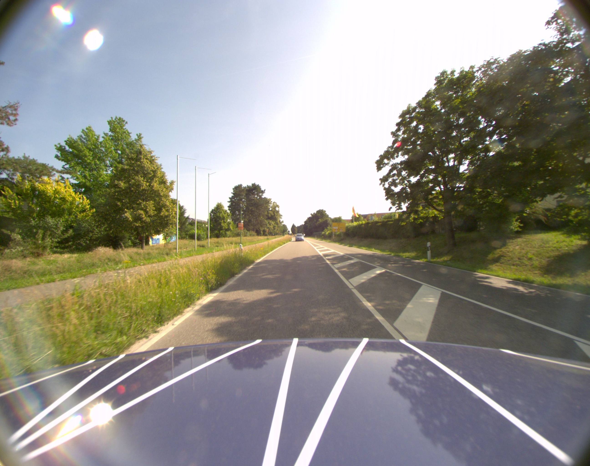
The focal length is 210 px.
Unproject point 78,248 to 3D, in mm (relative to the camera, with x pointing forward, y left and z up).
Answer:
(18059, 18956, -1144)

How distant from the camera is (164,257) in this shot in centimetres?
1386

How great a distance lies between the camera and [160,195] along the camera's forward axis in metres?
16.1

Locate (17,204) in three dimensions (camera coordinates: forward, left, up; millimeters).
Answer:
(14689, 19746, 2175)

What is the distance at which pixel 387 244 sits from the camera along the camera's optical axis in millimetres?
21392

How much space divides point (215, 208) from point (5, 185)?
30.0 meters

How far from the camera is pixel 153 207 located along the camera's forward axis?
53.4 ft

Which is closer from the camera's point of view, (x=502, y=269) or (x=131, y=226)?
(x=502, y=269)

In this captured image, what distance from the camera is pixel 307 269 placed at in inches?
367

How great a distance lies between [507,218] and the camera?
11.3 metres

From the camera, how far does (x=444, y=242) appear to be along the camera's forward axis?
14562mm

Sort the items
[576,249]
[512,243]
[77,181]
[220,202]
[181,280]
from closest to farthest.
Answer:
[181,280] → [576,249] → [512,243] → [77,181] → [220,202]

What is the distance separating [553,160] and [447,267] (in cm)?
518

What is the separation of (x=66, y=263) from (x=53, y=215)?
8870 millimetres

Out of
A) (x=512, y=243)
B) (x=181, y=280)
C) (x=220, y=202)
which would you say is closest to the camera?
(x=181, y=280)

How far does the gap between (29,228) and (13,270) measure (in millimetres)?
12552

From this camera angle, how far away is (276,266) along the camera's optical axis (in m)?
10.9

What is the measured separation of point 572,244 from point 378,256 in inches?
336

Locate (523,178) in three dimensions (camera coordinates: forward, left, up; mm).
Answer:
(7527, -8272, 2052)

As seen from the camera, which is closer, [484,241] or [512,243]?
[512,243]

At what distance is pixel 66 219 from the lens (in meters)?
17.1

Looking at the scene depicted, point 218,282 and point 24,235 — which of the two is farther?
point 24,235

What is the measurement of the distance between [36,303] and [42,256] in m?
9.56
